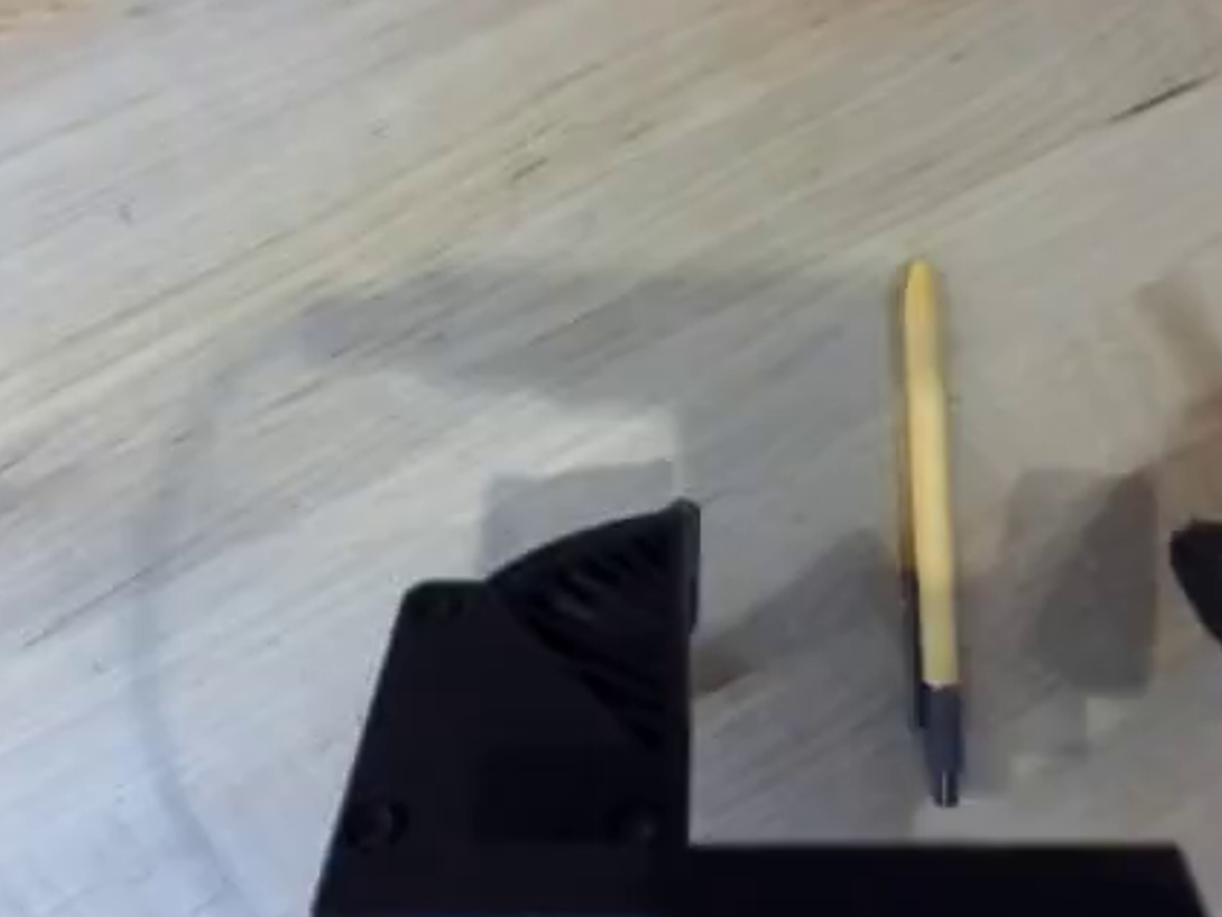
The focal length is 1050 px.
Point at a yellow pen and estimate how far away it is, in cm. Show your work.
Pixel: (929, 517)
Edge pixels: (919, 260), (938, 802)
Size in pixels = √((938 − 919)² + (802 − 260)²) = 542 px
Physical size ≈ 14.6 cm
Depth = focal length × physical size / size in pixels = 1050 × 14.6 / 542 = 28.3 cm
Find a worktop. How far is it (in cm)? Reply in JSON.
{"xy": [139, 301], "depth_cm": 26.5}
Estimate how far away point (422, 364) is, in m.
0.273
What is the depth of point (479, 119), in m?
0.273
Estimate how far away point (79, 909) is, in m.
0.267
